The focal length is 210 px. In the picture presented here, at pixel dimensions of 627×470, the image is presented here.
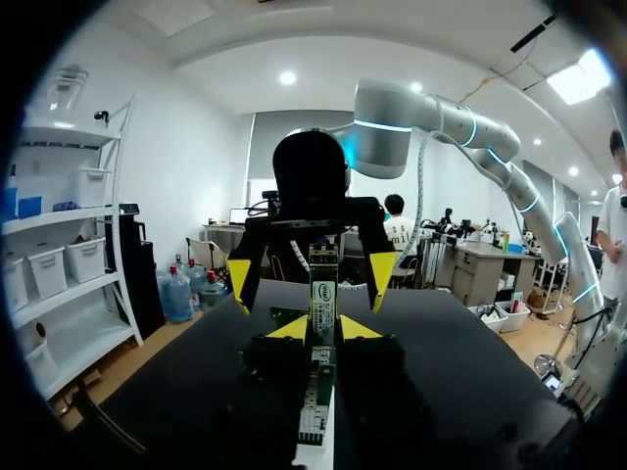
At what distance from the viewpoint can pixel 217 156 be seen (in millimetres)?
2546

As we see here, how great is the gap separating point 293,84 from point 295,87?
0.265ft

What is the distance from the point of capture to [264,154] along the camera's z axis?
2999mm

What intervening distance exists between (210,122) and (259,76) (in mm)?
951

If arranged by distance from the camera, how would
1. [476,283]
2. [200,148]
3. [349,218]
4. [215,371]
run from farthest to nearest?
[200,148]
[476,283]
[215,371]
[349,218]

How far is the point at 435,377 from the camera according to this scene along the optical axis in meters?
0.24

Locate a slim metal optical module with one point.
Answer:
(322, 299)

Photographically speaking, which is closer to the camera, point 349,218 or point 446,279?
point 349,218

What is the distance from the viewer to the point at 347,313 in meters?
0.48

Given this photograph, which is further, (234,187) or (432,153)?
(234,187)

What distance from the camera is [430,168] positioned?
8.947 feet

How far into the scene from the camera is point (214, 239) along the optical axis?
273.2 cm

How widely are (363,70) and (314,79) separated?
23.88 inches

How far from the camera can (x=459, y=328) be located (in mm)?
382

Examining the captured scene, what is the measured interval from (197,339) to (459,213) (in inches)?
135.36

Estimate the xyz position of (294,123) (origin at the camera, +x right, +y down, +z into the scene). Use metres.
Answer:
(-0.455, -1.824, 2.871)

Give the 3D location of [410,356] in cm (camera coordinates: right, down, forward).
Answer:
(16.0, 21.5, 30.8)

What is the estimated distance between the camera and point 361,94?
0.25 metres
